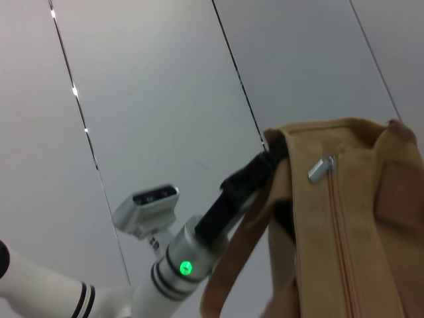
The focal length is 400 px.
Operator: Estimate depth: the spot at (27, 90). Give it in millimeters. A rough figure will do.
Robot: About 843 millimeters.
Operator: How far does the spot at (230, 166) lie from the point of view of this shot? Give it in millimeters. A rough figure will do.
Robot: About 969 millimeters.
Operator: How far away does the spot at (158, 42) sit from the point where this was shot? Give it in millimeters. A rough figure will do.
Robot: About 988 millimeters.
Operator: Looking at this photo, what's the depth of the spot at (4, 159)? Give it in millimeters. A rough figure will do.
Robot: About 789 millimeters.
Operator: How far does the spot at (220, 174) lie from the point of view of this shot? Give it in millimeters. A rough figure will do.
Robot: About 953 millimeters.
Operator: Less than 2000 millimeters from the camera: is that where the spot at (266, 61) is?
Robot: Yes.
Operator: From where this photo was taken, how far away is the spot at (127, 175)? Give it in millimeters. A rough figure will do.
Robot: About 871 millimeters.
